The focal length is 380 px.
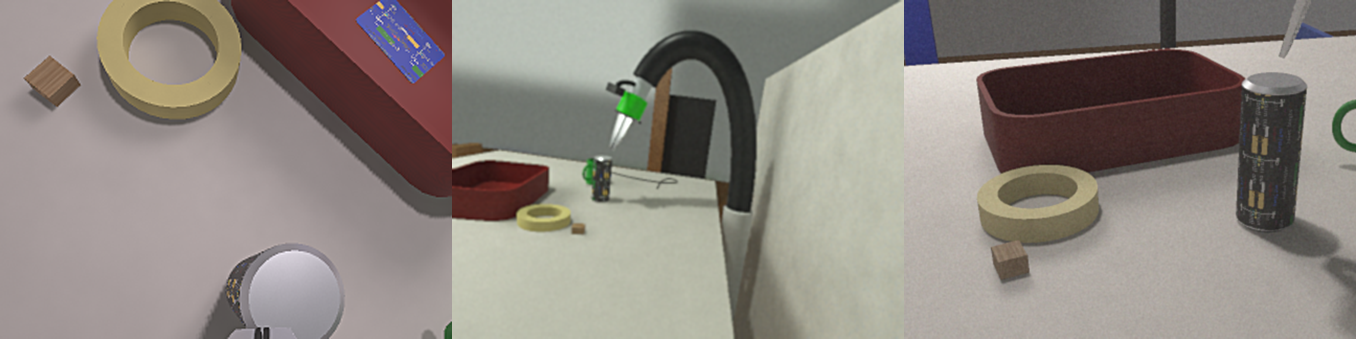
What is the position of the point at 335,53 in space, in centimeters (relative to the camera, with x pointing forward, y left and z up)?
(28.9, -8.6, 8.9)

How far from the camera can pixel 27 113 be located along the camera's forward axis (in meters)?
0.332

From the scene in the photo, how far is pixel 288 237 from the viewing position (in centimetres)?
31.3

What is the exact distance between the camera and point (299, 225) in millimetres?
316

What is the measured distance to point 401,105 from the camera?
272mm

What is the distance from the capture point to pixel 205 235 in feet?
1.020

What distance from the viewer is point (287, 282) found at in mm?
174

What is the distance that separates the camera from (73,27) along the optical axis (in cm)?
35.5

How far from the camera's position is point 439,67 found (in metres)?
0.364

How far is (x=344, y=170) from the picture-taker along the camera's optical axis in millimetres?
332
